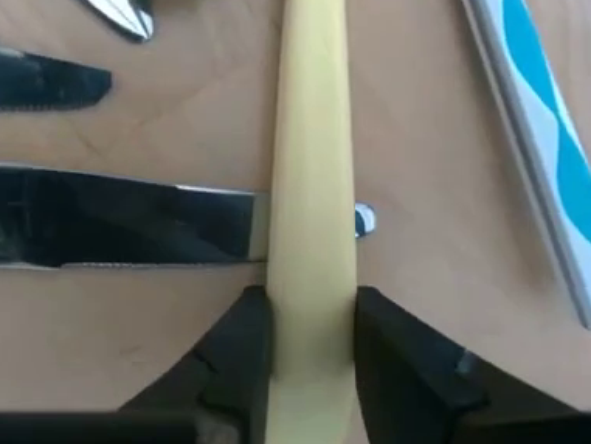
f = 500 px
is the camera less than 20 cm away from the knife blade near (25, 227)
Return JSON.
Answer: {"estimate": true}
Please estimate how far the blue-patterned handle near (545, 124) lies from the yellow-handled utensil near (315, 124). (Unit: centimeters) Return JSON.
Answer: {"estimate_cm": 6}
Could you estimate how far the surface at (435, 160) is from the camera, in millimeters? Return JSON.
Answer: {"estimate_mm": 115}
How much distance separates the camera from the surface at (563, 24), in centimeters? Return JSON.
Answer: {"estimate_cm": 12}
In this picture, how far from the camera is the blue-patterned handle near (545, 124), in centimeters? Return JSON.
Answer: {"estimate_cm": 12}
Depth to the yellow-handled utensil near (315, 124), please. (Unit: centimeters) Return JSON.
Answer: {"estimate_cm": 9}
